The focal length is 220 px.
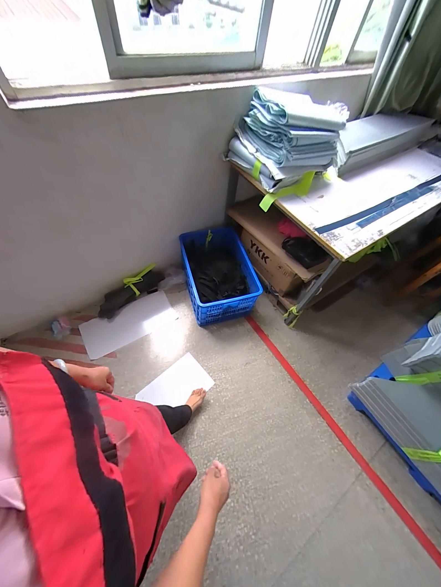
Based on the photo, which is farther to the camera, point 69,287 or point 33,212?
point 69,287

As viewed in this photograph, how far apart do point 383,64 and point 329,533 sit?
8.421 feet

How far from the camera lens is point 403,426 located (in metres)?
1.00

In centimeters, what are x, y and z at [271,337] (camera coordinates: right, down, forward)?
(35.1, 30.4, 148.8)

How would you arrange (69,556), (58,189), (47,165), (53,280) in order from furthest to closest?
(53,280) → (58,189) → (47,165) → (69,556)

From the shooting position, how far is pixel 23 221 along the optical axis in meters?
1.08

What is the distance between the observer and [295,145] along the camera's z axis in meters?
0.98

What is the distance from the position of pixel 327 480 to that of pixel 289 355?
0.64m

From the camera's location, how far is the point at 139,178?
118.9 cm

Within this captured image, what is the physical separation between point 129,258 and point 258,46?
1325 millimetres

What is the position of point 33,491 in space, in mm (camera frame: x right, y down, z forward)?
(-149, 158, 173)

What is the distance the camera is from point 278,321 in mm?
1535

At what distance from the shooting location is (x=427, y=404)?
3.394 ft

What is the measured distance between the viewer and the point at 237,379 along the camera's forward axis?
4.276 feet

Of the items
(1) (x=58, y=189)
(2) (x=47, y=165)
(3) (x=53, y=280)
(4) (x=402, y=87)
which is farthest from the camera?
(4) (x=402, y=87)

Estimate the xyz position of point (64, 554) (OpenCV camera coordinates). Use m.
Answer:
(-0.116, 0.196, 0.163)

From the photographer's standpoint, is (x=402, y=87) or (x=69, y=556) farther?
(x=402, y=87)

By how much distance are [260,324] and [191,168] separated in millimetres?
1047

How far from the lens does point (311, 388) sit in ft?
4.32

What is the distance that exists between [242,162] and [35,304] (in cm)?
140.5

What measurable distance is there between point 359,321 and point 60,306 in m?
2.01

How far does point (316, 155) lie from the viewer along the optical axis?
1086mm

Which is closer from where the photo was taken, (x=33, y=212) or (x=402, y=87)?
(x=33, y=212)
